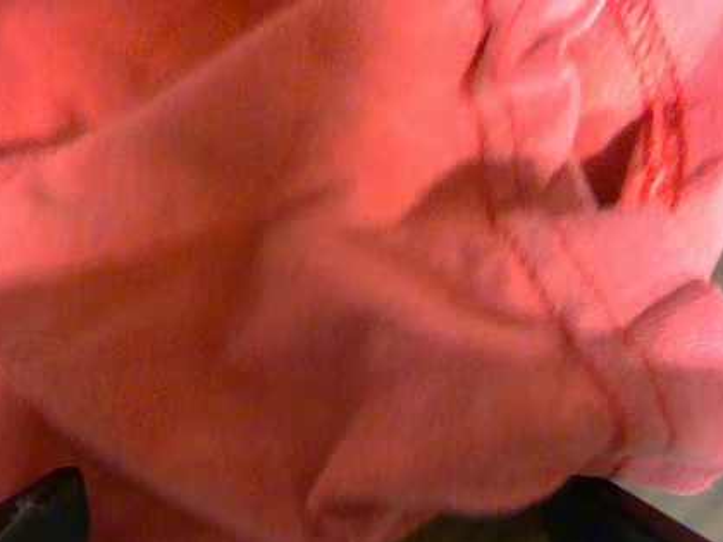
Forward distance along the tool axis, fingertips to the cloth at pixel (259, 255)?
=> The cloth at pixel (259, 255) is 2.7 centimeters ahead.
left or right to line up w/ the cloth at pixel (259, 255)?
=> Going by the photo, left.
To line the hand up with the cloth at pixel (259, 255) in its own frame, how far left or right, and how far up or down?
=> You'd move 1.0 centimeters to the left and 3.6 centimeters up.
